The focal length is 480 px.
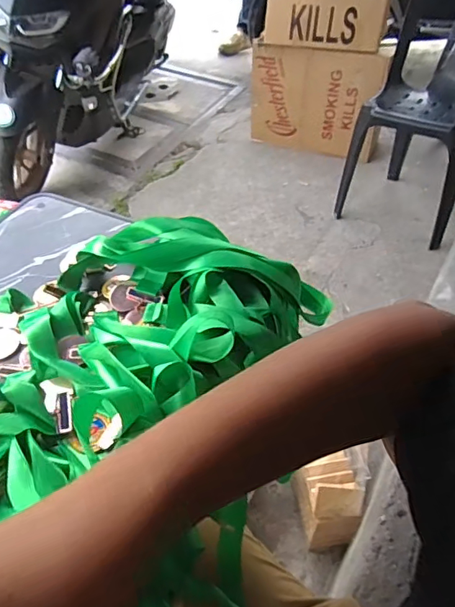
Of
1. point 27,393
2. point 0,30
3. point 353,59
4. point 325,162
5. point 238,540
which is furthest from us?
point 325,162

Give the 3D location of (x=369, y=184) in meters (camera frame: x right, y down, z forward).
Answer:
(0.584, -0.490, 2.019)

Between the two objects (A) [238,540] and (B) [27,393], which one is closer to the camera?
(B) [27,393]

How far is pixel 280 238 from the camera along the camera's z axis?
1.730 meters

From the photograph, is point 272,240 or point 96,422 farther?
point 272,240

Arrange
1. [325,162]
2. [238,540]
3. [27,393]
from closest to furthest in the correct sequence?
1. [27,393]
2. [238,540]
3. [325,162]

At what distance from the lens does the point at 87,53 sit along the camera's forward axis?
1548 mm

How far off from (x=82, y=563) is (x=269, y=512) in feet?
3.224

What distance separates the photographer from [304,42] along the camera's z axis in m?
1.882

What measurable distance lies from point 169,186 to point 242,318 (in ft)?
5.409

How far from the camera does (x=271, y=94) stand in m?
2.062

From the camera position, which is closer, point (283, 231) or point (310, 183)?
point (283, 231)

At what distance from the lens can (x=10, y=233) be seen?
620 mm

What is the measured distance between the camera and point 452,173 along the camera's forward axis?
60.00 inches

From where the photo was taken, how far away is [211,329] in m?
0.460

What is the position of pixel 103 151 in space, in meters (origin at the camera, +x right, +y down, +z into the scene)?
(-0.601, -0.732, 2.324)

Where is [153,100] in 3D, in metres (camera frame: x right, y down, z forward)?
(-0.408, -1.101, 2.625)

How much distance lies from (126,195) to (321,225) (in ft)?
2.812

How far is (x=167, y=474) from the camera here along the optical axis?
172 mm

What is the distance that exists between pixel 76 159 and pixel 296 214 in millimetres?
1144

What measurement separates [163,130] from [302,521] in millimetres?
2047

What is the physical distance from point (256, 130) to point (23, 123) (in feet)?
3.378

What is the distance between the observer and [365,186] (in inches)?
79.15
